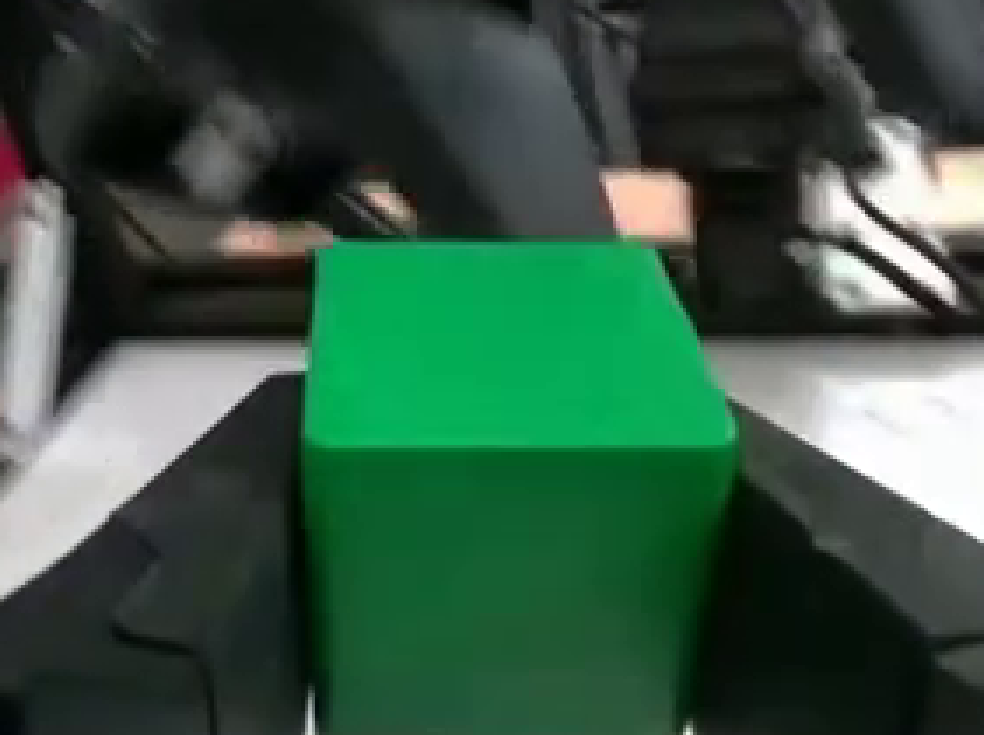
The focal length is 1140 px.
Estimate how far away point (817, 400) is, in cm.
50.5
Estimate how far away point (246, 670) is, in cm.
6.6
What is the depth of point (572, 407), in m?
0.081
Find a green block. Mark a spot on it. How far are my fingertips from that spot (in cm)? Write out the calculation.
Where the fingertips would meet: at (468, 431), depth ≈ 10.9 cm
Green block: at (520, 421), depth ≈ 8.0 cm
Forward = object depth - fingertip depth = 8.0 - 10.9 = -2.9 cm
Right of the fingertips ≈ 0.1 cm
Down from the fingertips ≈ -0.6 cm
Straight-line distance = √(forward² + right² + down²) = √((-2.9)² + 0.1² + (-0.6)²) = 3.0 cm
